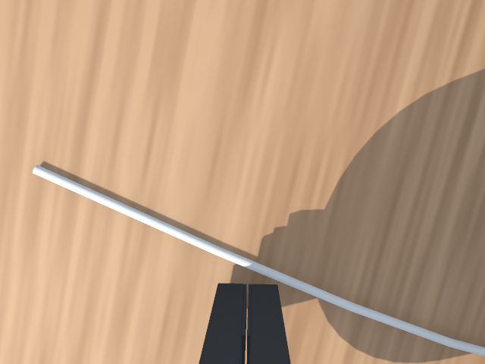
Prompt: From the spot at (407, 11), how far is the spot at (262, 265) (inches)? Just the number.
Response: 3.7

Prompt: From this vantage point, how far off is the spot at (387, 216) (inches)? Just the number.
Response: 5.0

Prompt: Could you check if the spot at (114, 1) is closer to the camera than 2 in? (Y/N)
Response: N.

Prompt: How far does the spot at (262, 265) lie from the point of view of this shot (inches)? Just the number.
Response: 4.9

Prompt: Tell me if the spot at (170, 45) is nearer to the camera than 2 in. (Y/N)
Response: N.

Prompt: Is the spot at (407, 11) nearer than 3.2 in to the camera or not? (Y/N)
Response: N.

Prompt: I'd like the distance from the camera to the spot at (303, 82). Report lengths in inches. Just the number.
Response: 4.7

